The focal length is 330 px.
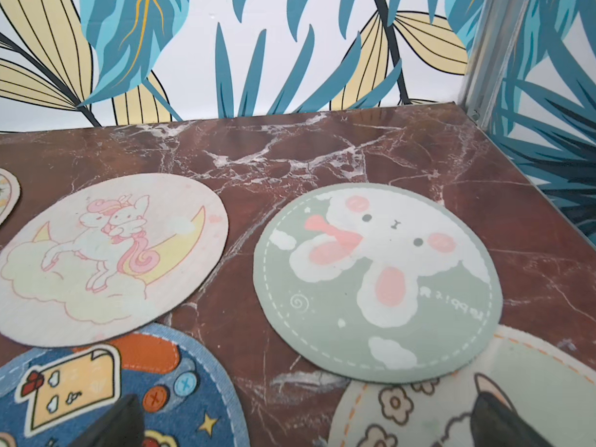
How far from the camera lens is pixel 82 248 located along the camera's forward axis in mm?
271

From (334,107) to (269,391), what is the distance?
15.02 inches

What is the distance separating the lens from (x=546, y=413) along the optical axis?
0.172 meters

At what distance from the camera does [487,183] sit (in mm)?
313

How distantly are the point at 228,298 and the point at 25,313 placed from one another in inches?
5.46

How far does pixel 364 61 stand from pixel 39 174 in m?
0.404

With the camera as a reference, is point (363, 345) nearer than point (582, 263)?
Yes

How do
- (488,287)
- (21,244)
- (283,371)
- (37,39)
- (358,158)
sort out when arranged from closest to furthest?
(283,371), (488,287), (21,244), (358,158), (37,39)

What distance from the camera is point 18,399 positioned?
0.622ft

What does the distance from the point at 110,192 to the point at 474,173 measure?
0.358m

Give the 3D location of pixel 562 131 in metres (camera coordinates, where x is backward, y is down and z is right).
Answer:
(-0.345, -0.092, 0.283)

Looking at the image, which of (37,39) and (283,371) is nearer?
(283,371)

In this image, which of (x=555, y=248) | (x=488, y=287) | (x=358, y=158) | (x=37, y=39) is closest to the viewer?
(x=488, y=287)

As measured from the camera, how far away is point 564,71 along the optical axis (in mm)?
335

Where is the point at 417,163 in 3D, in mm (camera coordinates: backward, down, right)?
(-341, -59, 125)

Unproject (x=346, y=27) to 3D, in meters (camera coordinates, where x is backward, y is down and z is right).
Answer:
(-0.412, -0.231, 0.061)

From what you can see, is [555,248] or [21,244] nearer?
[555,248]

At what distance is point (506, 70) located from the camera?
42.3 centimetres

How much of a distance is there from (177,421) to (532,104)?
46.1cm

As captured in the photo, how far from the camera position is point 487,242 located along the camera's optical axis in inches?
10.23

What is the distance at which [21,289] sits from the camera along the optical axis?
243 mm

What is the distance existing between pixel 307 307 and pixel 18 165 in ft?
1.186

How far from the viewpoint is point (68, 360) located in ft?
0.671
